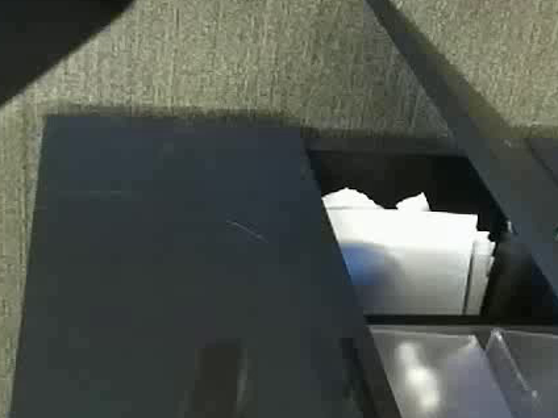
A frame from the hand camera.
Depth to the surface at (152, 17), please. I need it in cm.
123.8 centimeters.

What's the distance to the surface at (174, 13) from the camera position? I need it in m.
1.239 meters.

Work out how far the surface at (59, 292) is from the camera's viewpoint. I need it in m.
0.899 meters.

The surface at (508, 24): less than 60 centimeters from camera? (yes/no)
No.

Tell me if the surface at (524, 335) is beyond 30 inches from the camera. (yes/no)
Yes.

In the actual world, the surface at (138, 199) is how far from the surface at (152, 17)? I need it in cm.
28.7 centimeters.

